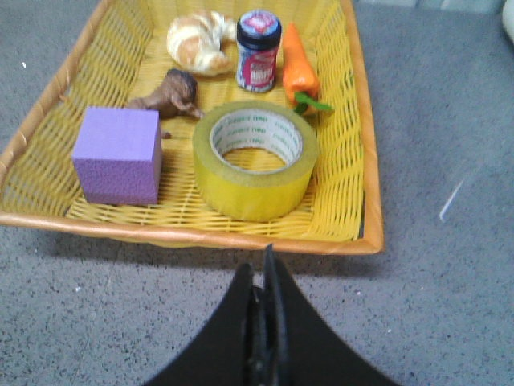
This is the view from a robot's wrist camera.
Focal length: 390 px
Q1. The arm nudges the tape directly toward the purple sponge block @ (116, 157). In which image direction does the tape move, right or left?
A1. Left.

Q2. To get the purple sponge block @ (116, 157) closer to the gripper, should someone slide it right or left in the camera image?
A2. Right.

